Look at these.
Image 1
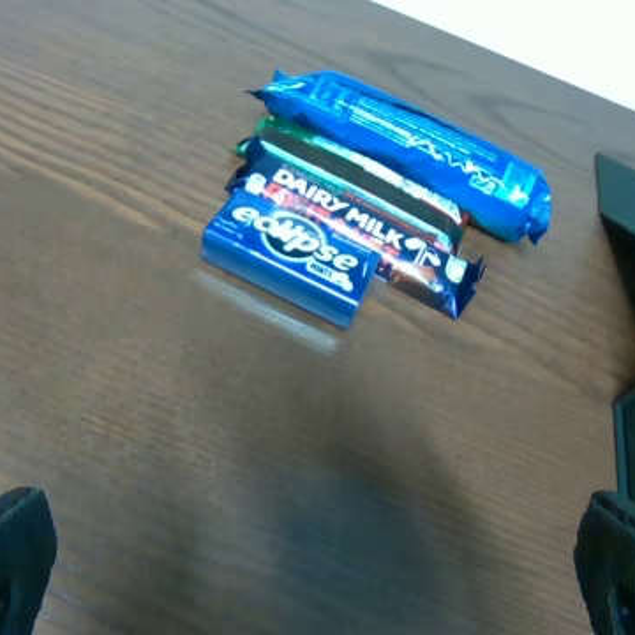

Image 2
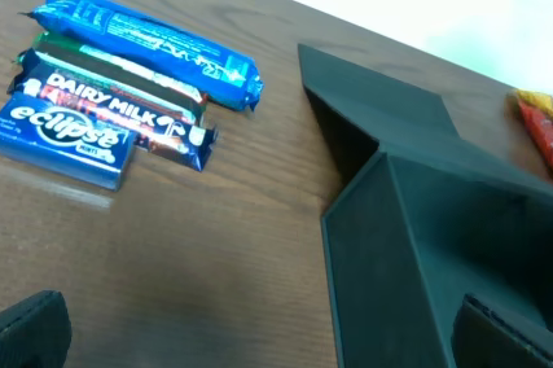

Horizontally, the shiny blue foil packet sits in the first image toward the right.
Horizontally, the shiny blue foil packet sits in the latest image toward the left.
